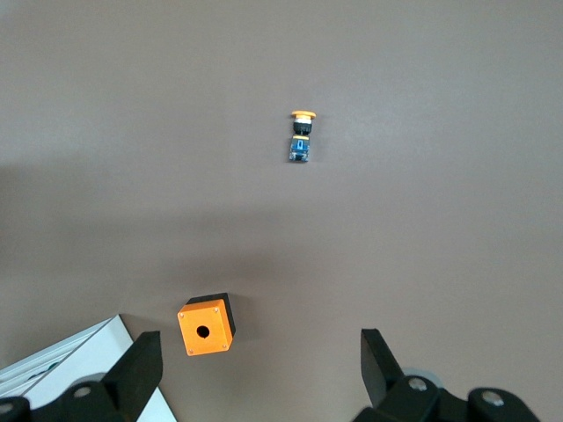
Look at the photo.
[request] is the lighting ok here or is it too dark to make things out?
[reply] It's fine, the light is soft and a bit dim but the objects are easy to make out.
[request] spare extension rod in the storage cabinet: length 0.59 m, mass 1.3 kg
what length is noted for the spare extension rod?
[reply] The spare extension rod is noted as 0.59 m long.
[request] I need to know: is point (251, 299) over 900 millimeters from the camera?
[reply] no
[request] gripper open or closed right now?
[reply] It's open, with the two black fingers well apart.
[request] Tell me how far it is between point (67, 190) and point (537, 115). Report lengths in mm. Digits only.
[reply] 794
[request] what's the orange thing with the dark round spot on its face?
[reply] It looks like a small box-shaped block with an orange face and black sides.
